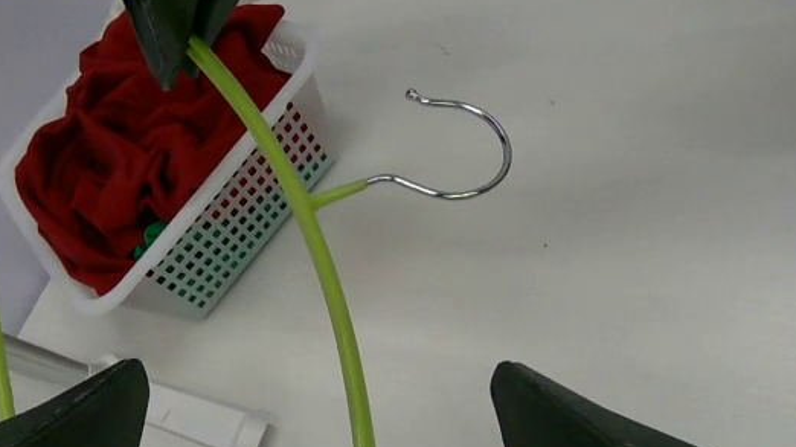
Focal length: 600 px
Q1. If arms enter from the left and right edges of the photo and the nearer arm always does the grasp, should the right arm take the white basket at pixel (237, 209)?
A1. no

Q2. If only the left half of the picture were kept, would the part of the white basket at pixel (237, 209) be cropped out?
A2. no

